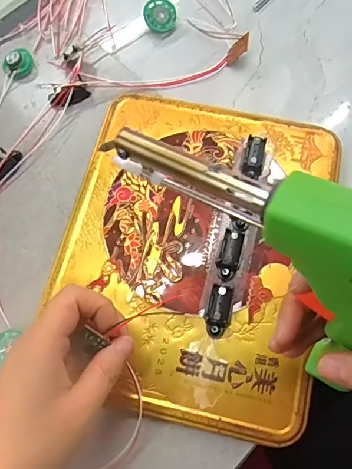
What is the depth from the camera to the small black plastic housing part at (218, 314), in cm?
28.0
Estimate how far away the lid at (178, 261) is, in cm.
30.7
